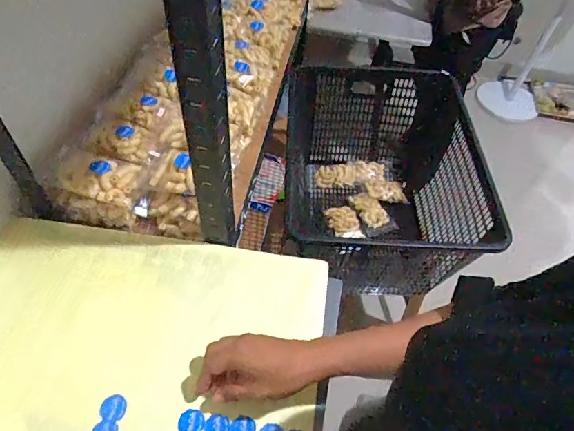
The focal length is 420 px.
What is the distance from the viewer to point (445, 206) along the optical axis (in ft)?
3.316

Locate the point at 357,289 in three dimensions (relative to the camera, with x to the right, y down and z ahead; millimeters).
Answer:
(171, 178, 1028)

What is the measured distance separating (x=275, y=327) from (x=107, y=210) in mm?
297

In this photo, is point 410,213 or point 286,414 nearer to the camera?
point 286,414

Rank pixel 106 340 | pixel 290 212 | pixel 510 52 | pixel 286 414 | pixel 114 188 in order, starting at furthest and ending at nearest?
pixel 510 52
pixel 290 212
pixel 114 188
pixel 106 340
pixel 286 414

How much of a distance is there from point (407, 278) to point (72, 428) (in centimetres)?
75.5

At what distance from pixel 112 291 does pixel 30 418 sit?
166mm

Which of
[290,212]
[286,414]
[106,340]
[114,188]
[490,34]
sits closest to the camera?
[286,414]

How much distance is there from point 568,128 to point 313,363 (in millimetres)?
2119

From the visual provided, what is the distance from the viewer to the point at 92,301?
555 millimetres

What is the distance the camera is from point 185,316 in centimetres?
58.0

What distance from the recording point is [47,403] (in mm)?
482

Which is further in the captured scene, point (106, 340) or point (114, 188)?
point (114, 188)

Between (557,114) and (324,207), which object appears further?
(557,114)

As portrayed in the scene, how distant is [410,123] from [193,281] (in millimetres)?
794

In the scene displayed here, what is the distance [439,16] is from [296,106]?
22.68 inches

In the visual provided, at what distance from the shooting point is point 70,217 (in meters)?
0.610

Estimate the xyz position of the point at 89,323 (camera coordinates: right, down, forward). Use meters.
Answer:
(-0.253, 0.138, 0.543)

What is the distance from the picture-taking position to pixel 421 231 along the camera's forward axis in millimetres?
1108

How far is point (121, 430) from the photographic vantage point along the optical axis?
0.487m

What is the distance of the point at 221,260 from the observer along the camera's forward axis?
0.609 metres

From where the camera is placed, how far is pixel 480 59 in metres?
1.344

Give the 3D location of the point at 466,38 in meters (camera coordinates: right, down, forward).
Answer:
(0.521, -0.513, 1.229)
